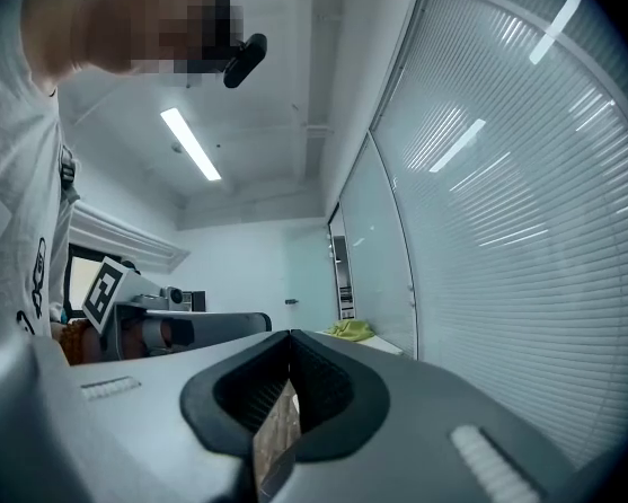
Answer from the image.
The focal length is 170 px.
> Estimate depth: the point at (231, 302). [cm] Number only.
289
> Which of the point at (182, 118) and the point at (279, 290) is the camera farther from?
point at (279, 290)
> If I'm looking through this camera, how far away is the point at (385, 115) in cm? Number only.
100
